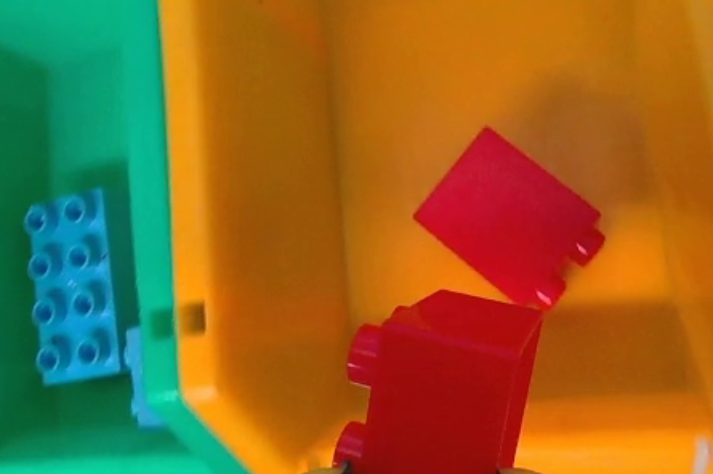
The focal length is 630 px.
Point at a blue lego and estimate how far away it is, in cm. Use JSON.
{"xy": [71, 266], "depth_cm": 20.9}
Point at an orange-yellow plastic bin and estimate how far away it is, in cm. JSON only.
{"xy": [359, 18], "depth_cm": 21.4}
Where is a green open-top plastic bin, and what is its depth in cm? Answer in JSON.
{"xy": [36, 69], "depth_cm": 24.9}
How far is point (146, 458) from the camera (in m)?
0.176
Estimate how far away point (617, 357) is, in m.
0.184
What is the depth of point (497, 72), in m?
0.200
